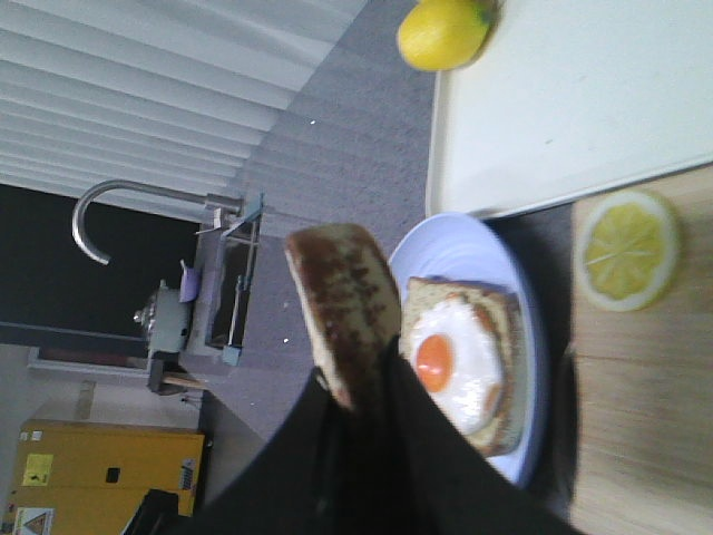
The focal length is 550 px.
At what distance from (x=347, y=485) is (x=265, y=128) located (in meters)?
1.204

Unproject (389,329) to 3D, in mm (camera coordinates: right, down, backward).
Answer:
(7, 14, -105)

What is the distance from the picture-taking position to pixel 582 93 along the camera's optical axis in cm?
32.8

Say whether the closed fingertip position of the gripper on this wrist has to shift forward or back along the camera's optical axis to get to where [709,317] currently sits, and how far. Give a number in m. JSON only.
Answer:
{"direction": "forward", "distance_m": 0.104}

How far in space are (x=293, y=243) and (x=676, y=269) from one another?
197 mm

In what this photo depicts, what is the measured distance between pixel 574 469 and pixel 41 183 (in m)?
2.063

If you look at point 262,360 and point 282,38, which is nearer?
point 282,38

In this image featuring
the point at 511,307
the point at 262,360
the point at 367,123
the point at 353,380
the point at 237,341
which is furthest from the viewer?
the point at 237,341

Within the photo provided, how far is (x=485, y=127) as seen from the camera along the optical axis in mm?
416

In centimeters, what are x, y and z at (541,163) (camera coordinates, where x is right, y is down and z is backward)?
(11.9, -5.8, -34.8)

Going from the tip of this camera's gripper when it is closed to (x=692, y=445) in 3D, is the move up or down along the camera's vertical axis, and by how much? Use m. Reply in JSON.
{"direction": "down", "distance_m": 0.043}

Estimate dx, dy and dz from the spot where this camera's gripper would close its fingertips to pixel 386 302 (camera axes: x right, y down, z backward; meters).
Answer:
(0.003, -0.023, 0.010)

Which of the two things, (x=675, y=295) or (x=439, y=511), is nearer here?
(x=439, y=511)

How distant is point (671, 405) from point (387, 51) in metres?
0.516

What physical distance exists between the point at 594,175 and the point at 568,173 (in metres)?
0.021

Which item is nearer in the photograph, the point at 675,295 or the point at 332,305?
the point at 332,305

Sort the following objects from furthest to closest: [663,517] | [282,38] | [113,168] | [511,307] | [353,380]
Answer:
[113,168] > [282,38] > [511,307] > [663,517] > [353,380]

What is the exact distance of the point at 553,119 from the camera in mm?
346

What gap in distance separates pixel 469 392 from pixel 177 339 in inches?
75.84

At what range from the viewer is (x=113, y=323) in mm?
2159

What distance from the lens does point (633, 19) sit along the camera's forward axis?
0.994ft

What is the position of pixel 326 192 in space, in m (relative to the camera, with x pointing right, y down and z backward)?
(-0.035, -0.085, -0.744)

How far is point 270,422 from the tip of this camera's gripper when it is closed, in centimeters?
74.5

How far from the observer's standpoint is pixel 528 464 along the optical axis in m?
0.289

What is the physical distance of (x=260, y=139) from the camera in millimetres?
1263

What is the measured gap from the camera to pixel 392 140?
0.575 metres

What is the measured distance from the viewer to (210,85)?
1049mm
